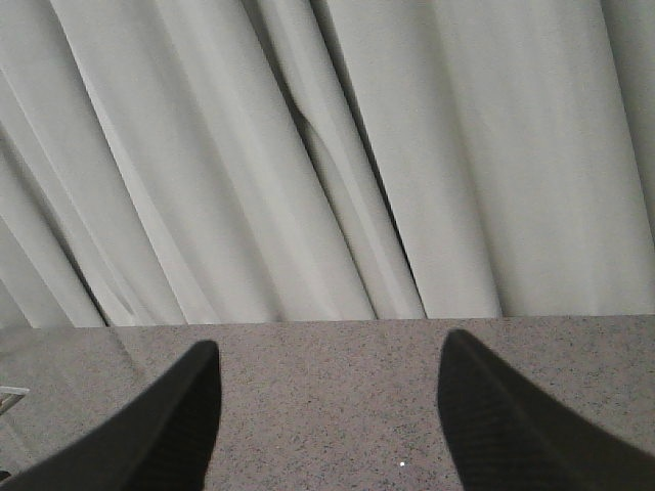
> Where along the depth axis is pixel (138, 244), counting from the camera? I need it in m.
It's roughly 0.839 m from the lens.
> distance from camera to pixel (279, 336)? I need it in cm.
Roughly 74.2 cm from the viewpoint.
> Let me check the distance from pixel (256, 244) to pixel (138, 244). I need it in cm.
approx 21.7 cm
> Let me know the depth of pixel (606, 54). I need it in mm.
Looks like 451 mm.
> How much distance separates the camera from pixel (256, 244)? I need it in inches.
Depth: 30.3 in.
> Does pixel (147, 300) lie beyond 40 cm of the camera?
Yes.
